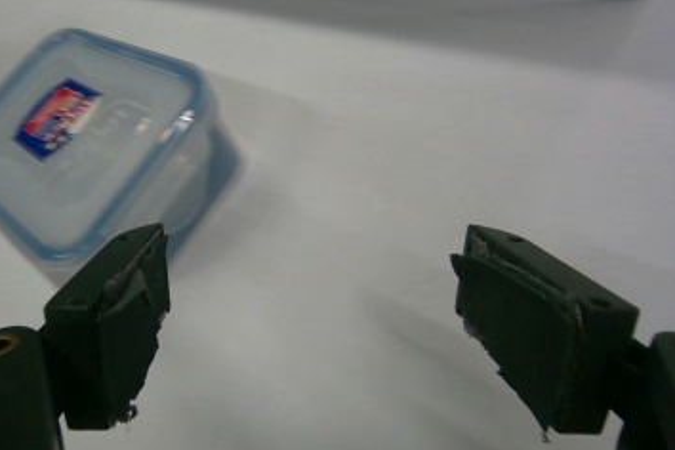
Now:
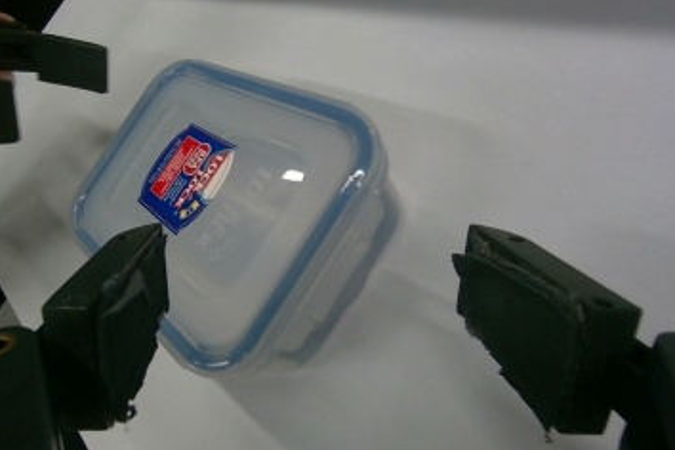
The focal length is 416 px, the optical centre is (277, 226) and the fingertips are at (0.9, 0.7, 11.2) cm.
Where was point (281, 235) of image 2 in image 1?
[126, 158]
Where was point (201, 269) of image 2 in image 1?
[60, 185]
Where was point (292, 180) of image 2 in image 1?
[141, 117]
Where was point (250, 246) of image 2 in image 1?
[102, 167]
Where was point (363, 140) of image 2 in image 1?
[196, 88]
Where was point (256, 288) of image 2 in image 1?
[101, 197]
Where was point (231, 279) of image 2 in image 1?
[83, 192]
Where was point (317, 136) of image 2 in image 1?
[164, 86]
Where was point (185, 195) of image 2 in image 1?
[54, 131]
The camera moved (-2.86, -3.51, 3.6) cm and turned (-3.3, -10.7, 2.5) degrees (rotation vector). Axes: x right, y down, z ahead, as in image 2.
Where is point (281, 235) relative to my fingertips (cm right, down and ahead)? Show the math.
Match in image 1: (126, 158)
Lens distortion: small
Corrected for the turn = (126, 158) rotated by (3.3, 10.7, -2.5) degrees = (205, 142)
Shift in y = 142 - 235 = -93 px
Pixels from centre = 142 - 226 = -84 px
Depth = (focal length * move down - pixels from centre * move ahead) / shift = (416 * (-3.51) - (-84) * 3.6) / (-93) = (-1460.16 - (-302.4)) / (-93) = -1157.76 / (-93) = 12.4 cm
Right of the camera = (x - centre x) * depth / focal length = (281 - 277) * 12.4 / 416 = 0.1 cm
Down from the camera = (y - centre y) * depth / focal length = (235 - 226) * 12.4 / 416 = 0.3 cm
From the fingertips = (right, down, depth) - fingertips = (0.1, 0.3, 12.4) - (0.9, 0.7, 11.2) = (-0.8, -0.4, 1.2) cm
Is that point where the fingertips would close? maybe
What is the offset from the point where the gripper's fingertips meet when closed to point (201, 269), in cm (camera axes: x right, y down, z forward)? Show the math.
Match in image 1: (60, 185)
Lens distortion: small
Corrected for the turn = (60, 185) rotated by (3.3, 10.7, -2.5) degrees = (148, 172)
Shift in y = 172 - 269 = -97 px
Pixels from centre = 172 - 226 = -54 px
Depth = (focal length * move down - pixels from centre * move ahead) / shift = (416 * (-3.51) - (-54) * 3.6) / (-97) = (-1460.16 - (-194.4)) / (-97) = -1265.76 / (-97) = 13.0 cm
Right of the camera = (x - centre x) * depth / focal length = (201 - 277) * 13.0 / 416 = -2.4 cm
Down from the camera = (y - centre y) * depth / focal length = (269 - 226) * 13.0 / 416 = 1.3 cm
From the fingertips = (right, down, depth) - fingertips = (-2.4, 1.3, 13.0) - (0.9, 0.7, 11.2) = (-3.3, 0.6, 1.8) cm
Is that point where the fingertips would close? no
